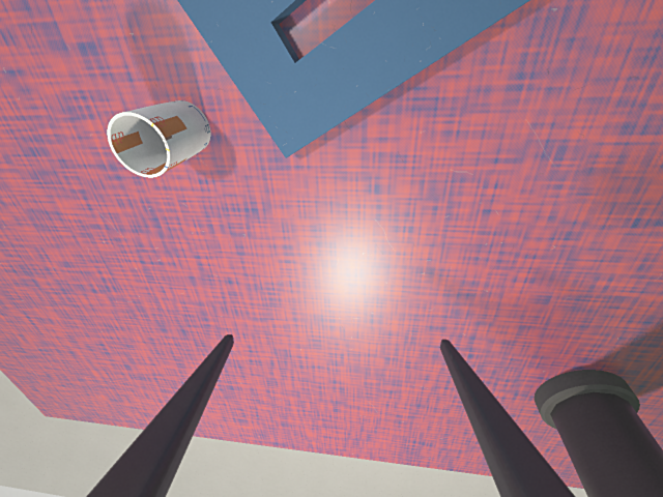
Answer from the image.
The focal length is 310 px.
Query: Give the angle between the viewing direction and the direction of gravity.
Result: 34 degrees
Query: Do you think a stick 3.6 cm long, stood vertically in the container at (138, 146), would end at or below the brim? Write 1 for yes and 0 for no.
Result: 1
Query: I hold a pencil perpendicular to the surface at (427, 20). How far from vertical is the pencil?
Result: 0 degrees
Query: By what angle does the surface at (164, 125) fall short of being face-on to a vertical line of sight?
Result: 90 degrees
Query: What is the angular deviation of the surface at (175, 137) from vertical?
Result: 0 degrees
